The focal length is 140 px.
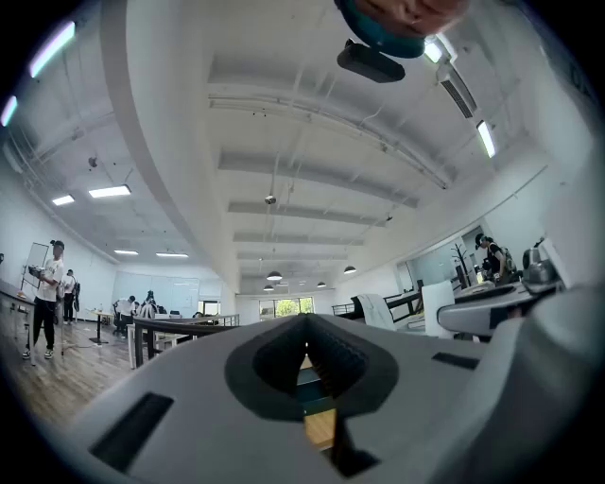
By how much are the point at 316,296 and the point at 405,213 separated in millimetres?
4661

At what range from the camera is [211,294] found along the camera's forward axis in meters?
4.587

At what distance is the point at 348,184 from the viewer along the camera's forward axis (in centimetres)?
298.1

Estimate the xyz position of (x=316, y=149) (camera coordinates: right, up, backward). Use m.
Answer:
(0.246, 1.643, -2.273)

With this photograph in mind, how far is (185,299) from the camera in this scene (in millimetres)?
3941

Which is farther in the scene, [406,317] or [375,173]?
[375,173]

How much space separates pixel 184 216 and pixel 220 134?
144.9 cm

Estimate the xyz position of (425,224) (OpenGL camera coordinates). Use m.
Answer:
(3.775, 0.538, -3.552)

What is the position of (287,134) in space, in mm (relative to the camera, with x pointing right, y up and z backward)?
(-233, 1723, -1964)

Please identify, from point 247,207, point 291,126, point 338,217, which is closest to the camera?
point 291,126

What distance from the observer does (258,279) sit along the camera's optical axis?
5896 mm

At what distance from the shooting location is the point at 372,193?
10.496 ft

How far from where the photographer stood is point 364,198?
3.646 m

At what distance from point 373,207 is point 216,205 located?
4.214m

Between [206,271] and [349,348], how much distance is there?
5823mm

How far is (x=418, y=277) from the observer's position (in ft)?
15.538

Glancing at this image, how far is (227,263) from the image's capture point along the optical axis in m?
3.951

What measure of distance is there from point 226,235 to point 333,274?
469.8 cm

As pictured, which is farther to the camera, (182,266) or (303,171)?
(182,266)

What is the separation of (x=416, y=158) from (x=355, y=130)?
4.733 ft

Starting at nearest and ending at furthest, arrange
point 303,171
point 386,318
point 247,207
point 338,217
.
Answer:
point 386,318 < point 303,171 < point 247,207 < point 338,217

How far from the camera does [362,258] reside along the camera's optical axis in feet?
18.637

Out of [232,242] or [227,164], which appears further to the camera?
[232,242]
